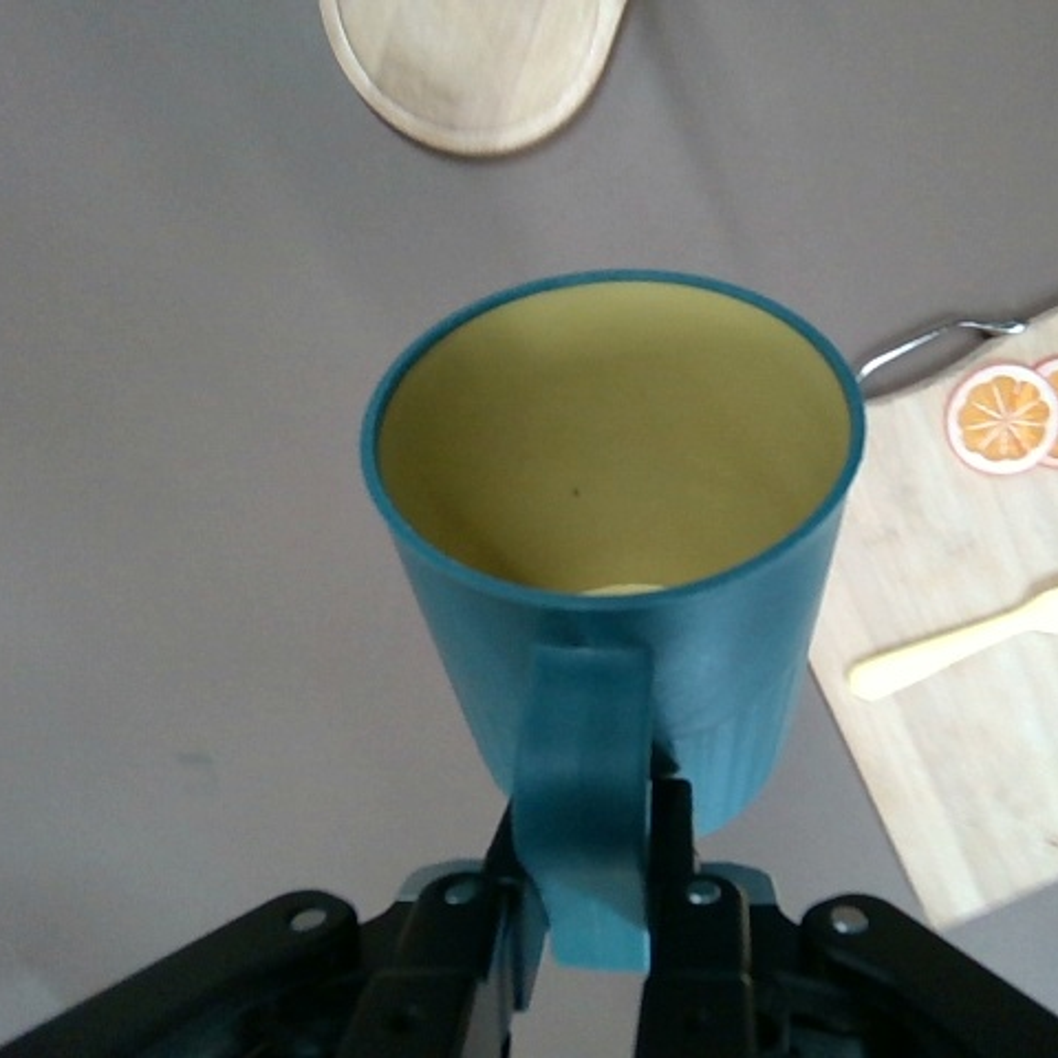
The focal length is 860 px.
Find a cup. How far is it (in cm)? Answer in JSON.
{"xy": [611, 457], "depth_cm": 18.6}
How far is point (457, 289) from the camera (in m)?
0.43
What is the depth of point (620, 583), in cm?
21.8
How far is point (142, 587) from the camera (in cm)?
46.9
